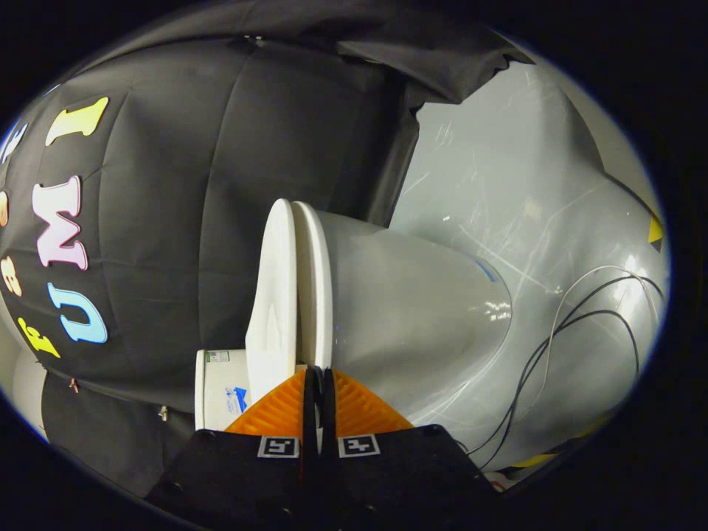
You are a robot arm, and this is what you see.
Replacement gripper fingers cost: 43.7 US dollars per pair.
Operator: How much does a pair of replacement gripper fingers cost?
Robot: A pair of replacement gripper fingers costs 43.7 US dollars.
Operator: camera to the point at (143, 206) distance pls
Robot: 47.9 centimeters, roughly.
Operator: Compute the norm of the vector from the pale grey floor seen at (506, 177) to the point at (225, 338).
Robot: Around 104.7 centimeters, point to point.
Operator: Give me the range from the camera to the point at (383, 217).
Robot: Roughly 74.6 centimeters from the viewpoint.
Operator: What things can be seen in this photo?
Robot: There is a gripper with orange fingers, a pale toilet-like object, a black cloth with colourful letters, some cables and a grey floor.
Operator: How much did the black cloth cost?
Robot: The photo can't show that.
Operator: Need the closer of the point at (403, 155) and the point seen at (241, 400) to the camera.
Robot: The point seen at (241, 400) is in front.
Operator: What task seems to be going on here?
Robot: The gripper seems to be working at a toilet-like fixture, perhaps to move its lid or seat or to clean it, but the exact task isn't clear.
